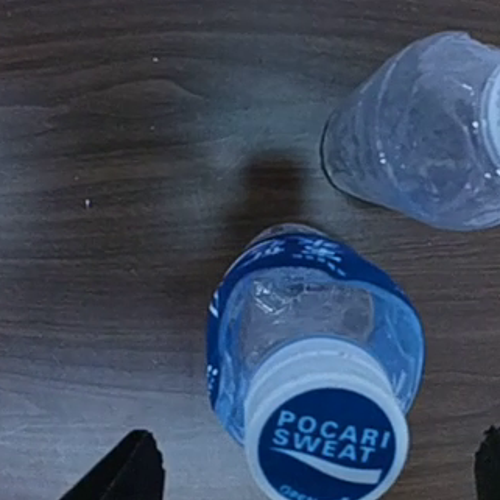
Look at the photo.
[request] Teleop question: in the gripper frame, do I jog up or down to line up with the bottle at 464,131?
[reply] The gripper should go up.
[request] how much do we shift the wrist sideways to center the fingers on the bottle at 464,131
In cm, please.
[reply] Estimate: 3.5 centimeters to the right.
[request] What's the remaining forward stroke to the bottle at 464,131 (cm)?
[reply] Around 5.4 centimeters forward.
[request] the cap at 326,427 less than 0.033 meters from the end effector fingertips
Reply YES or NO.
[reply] YES
